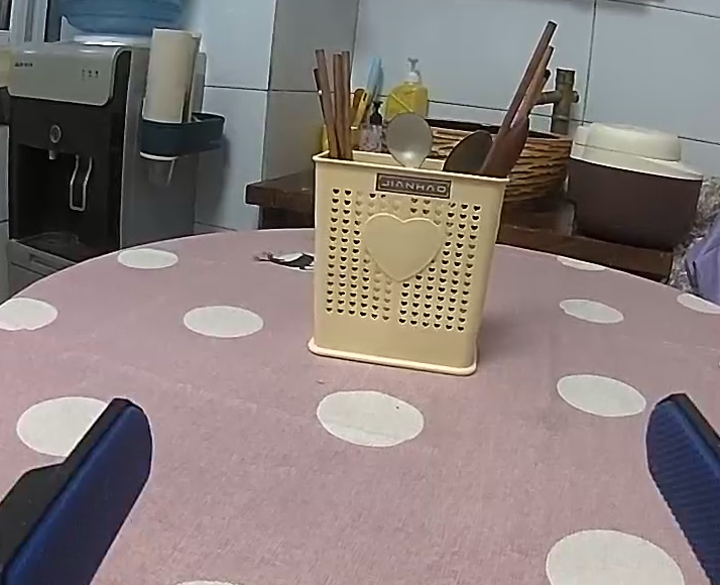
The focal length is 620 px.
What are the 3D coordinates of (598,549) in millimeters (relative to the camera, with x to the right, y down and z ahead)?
(121, 137, 286)

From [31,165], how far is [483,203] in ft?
3.500

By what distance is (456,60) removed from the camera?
142.3cm

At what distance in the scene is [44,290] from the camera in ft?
1.822

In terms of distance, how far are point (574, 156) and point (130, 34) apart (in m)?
0.859

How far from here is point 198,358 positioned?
0.467m

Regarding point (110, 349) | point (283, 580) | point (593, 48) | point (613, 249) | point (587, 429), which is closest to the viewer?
point (283, 580)

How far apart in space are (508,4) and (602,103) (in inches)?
12.94

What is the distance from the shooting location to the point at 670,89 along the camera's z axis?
125.5cm

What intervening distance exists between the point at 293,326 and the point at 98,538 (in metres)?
0.458

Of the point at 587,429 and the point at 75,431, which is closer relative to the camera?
the point at 75,431

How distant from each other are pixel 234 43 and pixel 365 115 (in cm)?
40.4

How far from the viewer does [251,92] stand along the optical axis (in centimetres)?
120.8

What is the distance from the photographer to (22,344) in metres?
0.447

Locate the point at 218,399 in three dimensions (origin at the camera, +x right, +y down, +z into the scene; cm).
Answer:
(-9.7, 7.5, 41.5)

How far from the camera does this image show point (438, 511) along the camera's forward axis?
1.043 ft

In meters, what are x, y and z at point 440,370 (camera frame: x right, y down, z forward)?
(0.062, 0.062, 0.481)

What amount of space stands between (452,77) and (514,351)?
107.8 cm

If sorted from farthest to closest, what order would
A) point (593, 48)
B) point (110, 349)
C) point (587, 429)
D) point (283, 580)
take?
point (593, 48) > point (110, 349) > point (587, 429) > point (283, 580)

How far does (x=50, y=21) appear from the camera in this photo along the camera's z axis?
1.183 meters

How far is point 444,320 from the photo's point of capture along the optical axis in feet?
1.543

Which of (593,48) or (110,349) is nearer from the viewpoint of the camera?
(110,349)
